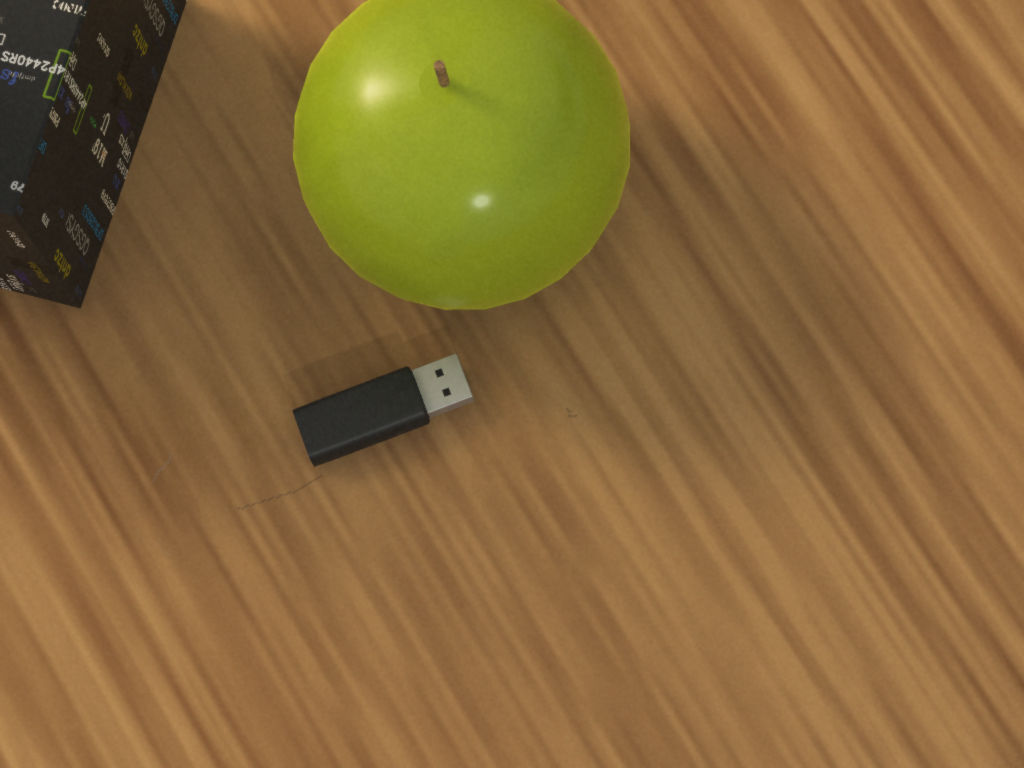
Could you work out the distance between pixel column 100, row 50 and the plug at column 381, row 408? Report lengths in millimetres. Digits only. Answer: 109
Checking: how far is pixel column 556, row 113 from pixel column 473, row 283? Report lengths in millimetres. Digits only. Answer: 45
From the camera, how far is the plug at column 381, row 408? Report lengths in millimetres. Digits only. Answer: 755
So how far away from us is pixel column 473, row 283 in this picture? Report lengths in millimetres. Digits only. Answer: 723
Q: distance between pixel column 87, row 51 and pixel column 373, row 21? Report lengths in millimetres. Digits only. Answer: 70
does pixel column 87, row 51 exceed 1100 millimeters in distance from the camera
(yes/no) Answer: No
How far into the scene is pixel column 373, row 21, counting from the camera? Report lengths in millimetres. Digits only. Answer: 722
how far pixel column 841, row 177 from pixel column 902, row 735
Report lengths in millimetres. Digits only. Answer: 141
